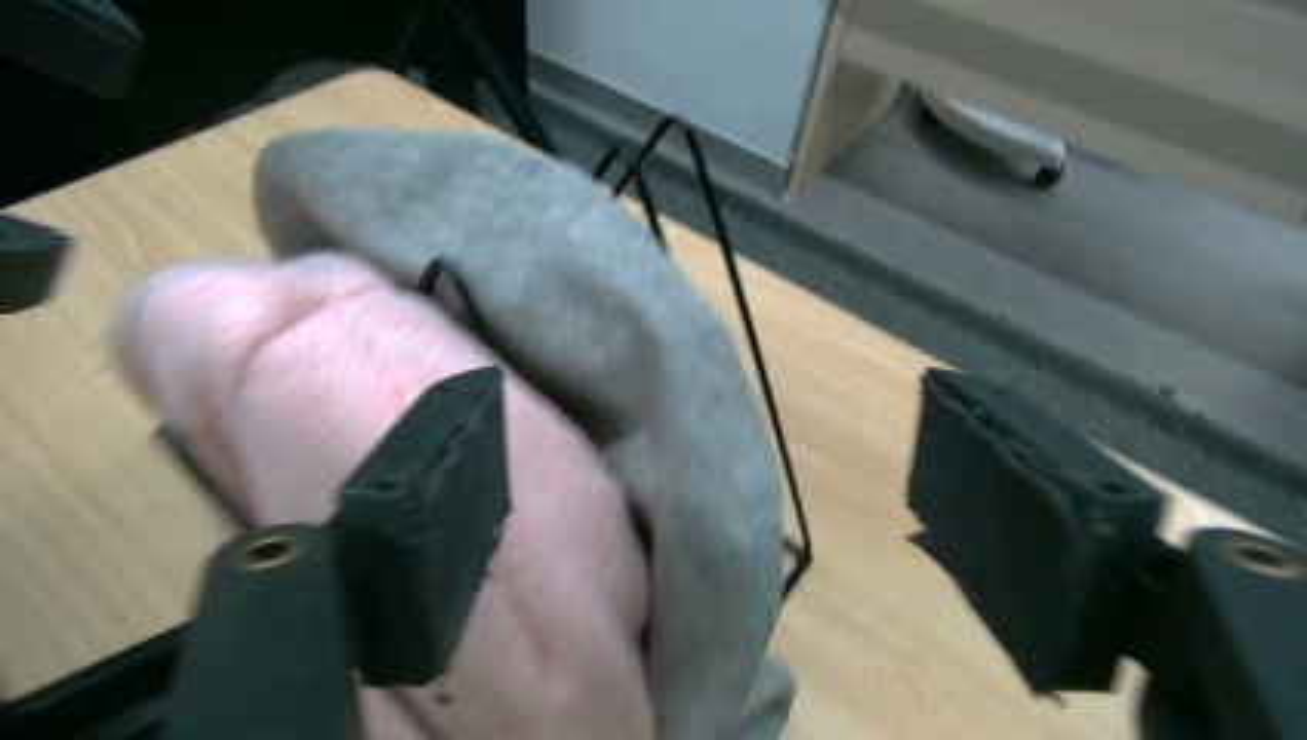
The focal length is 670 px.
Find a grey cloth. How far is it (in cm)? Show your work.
Pixel: (605, 331)
Opposite edges: (374, 129), (770, 630)
Span in the image = √((770 - 374)² + (630 - 129)²) = 639 px
Physical span ≈ 15.5 cm
Depth = focal length · physical span / span in the image = 670 · 15.5 / 639 = 16.3 cm
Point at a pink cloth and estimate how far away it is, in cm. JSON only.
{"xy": [285, 356], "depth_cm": 10.7}
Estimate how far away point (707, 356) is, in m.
0.152
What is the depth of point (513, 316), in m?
0.155
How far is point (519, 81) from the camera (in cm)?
144.0
